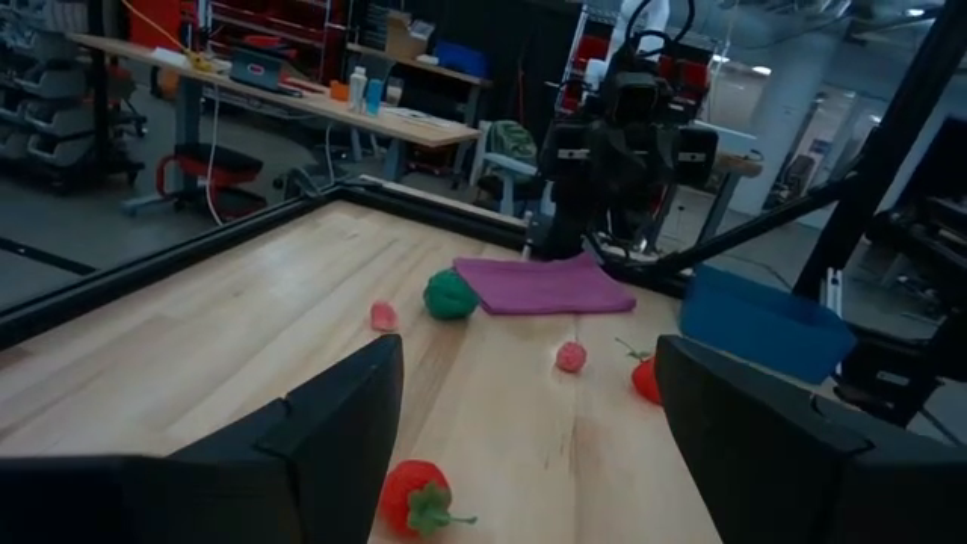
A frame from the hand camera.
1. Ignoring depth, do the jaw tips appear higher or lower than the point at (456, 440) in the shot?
higher
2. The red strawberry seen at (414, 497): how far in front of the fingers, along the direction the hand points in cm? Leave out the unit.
10.5
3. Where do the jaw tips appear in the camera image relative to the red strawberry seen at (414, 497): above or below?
above
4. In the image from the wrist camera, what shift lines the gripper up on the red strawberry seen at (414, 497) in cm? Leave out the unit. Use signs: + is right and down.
(-4.8, 14.1)
